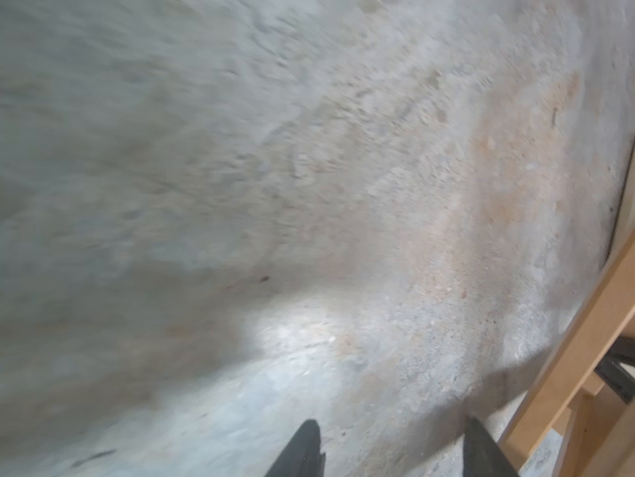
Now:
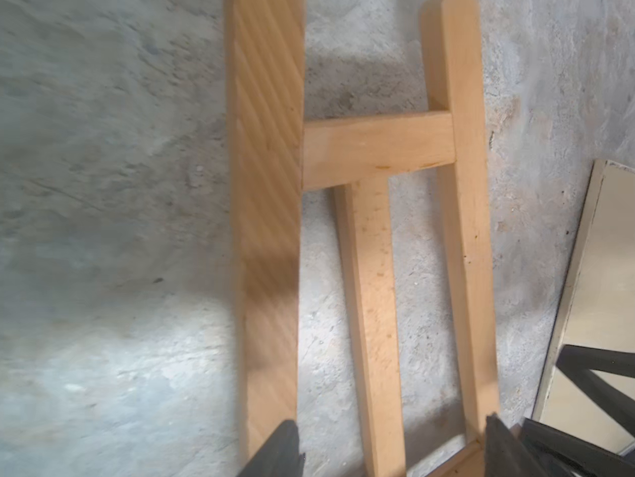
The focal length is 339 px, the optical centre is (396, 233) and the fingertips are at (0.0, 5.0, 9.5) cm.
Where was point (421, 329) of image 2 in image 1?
[489, 314]
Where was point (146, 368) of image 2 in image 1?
[253, 372]
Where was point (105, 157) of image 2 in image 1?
[217, 148]
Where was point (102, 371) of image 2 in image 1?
[213, 378]
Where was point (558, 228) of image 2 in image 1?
[603, 205]
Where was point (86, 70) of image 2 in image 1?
[199, 51]
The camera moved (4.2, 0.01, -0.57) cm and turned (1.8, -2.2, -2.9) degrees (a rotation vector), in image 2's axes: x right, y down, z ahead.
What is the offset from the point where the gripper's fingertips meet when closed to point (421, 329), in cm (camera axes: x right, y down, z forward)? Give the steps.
Same point in image 1: (489, 314)
Lens distortion: small
Without the rotation = (489, 314) rotated by (-1.8, 2.2, 2.9) degrees = (499, 331)
Disparity in x = 499 - 421 = 78 px
Pixels from centre = 499 - 396 = 103 px
Depth = (focal length * move right - pixels from centre * move ahead) / disparity = (339 * 4.2 - 103 * (-0.57)) / 78 = (1423.8 - (-58.71)) / 78 = 1482.51 / 78 = 19.0 cm
Right of the camera ≈ 1.4 cm
Down from the camera ≈ 5.0 cm
Offset = (right, down, depth) - fingertips = (1.4, 5.0, 19.0) - (0.0, 5.0, 9.5) = (1.4, 0.0, 9.5) cm
Is that point where the fingertips would close? no
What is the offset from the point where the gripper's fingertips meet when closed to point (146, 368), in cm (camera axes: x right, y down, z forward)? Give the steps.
Same point in image 1: (253, 372)
Lens distortion: small
Without the rotation = (253, 372) rotated by (-1.8, 2.2, 2.9) degrees = (259, 375)
Disparity in x = 259 - 146 = 113 px
Pixels from centre = 259 - 396 = -137 px
Depth = (focal length * move right - pixels from centre * move ahead) / disparity = (339 * 4.2 - (-137) * (-0.57)) / 113 = (1423.8 - 78.09) / 113 = 1345.71 / 113 = 11.9 cm
Right of the camera ≈ -8.7 cm
Down from the camera ≈ 4.4 cm
Offset = (right, down, depth) - fingertips = (-8.7, 4.4, 11.9) - (0.0, 5.0, 9.5) = (-8.7, -0.6, 2.4) cm
Is that point where the fingertips would close? no
